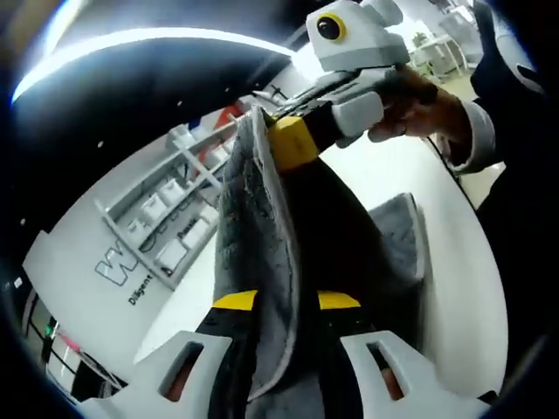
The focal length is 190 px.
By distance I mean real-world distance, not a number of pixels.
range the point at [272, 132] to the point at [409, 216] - 18 cm
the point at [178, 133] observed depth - 248 cm
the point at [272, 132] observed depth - 9 cm
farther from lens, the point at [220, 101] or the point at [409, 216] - The point at [220, 101]
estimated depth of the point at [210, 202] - 307 cm
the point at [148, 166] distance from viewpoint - 252 cm
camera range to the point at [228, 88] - 372 cm
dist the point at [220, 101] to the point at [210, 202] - 275 cm
